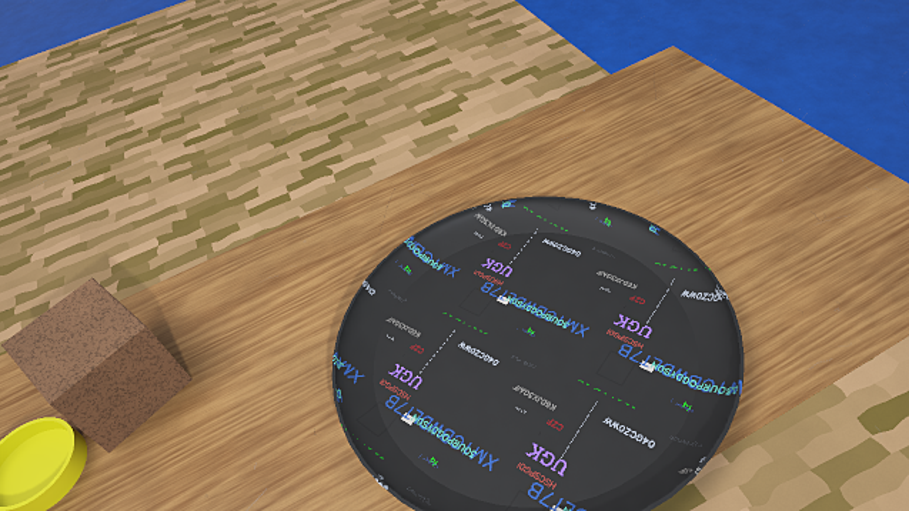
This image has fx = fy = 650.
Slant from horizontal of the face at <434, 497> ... 27 degrees
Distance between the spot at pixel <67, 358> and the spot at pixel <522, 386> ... 25 centimetres
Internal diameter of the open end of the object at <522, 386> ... 22 centimetres
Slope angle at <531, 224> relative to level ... 24 degrees
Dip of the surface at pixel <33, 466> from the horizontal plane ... 0 degrees
